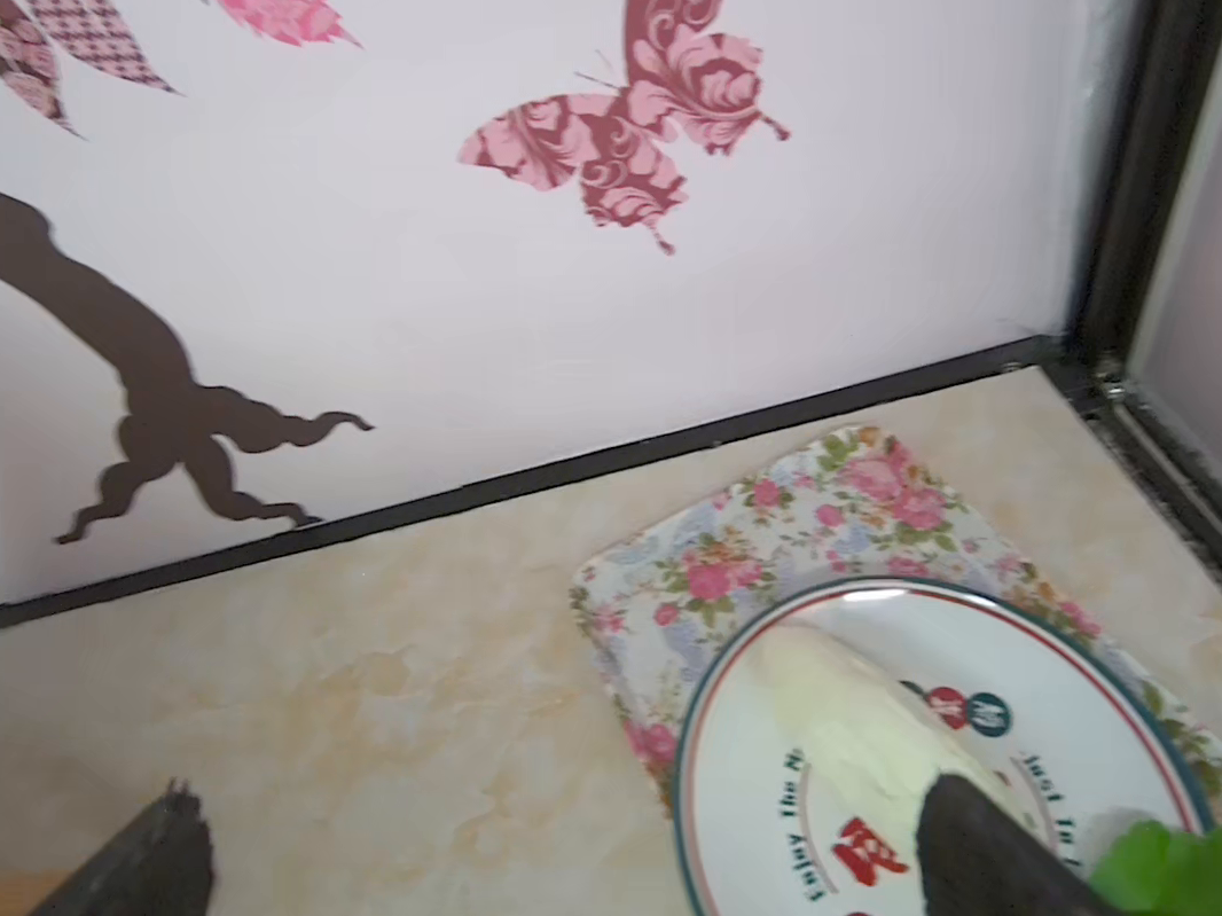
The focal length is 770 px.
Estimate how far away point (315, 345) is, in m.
0.504
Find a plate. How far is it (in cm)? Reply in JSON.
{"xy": [809, 908], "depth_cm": 31.6}
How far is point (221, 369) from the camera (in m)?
0.507
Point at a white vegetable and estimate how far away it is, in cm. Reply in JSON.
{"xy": [878, 745], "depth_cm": 31.0}
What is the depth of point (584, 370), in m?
0.537
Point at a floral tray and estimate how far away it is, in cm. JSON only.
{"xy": [847, 507], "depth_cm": 45.2}
